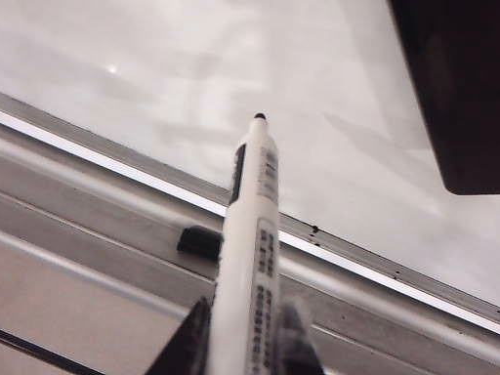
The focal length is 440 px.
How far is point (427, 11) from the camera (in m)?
0.133
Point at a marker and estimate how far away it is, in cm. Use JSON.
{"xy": [248, 284], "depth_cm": 9.5}
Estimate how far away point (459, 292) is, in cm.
29.6
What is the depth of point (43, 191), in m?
0.293
